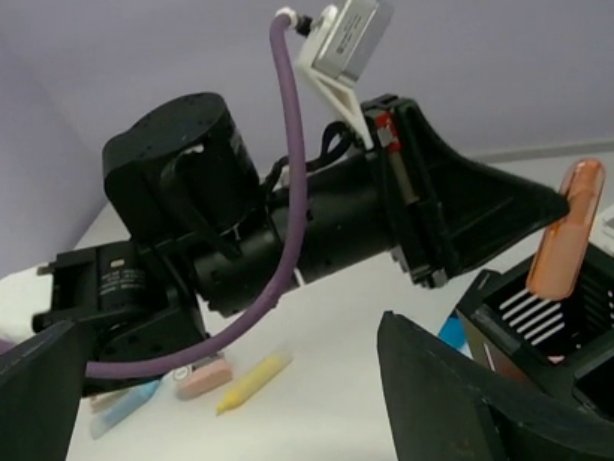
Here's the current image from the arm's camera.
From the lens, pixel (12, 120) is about 937mm away.
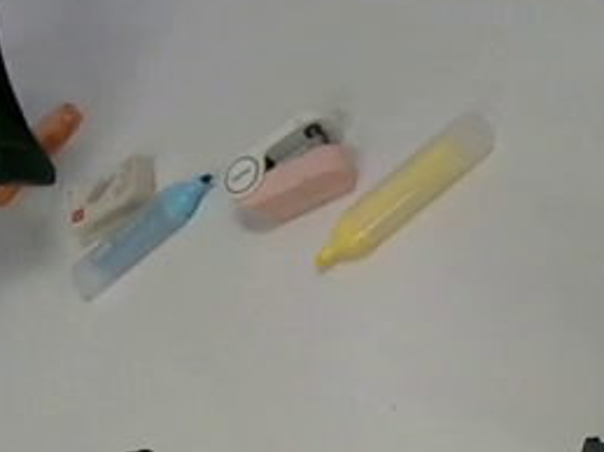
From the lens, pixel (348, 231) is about 444mm away.
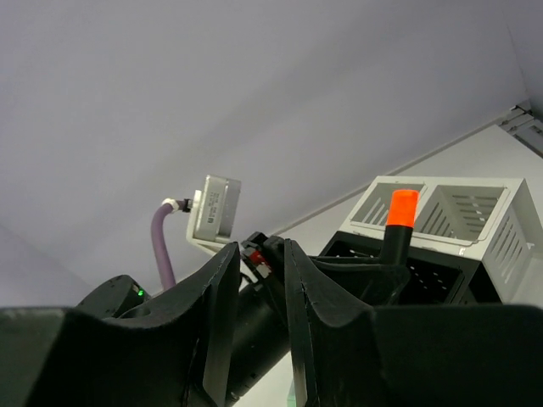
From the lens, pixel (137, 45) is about 610mm away.
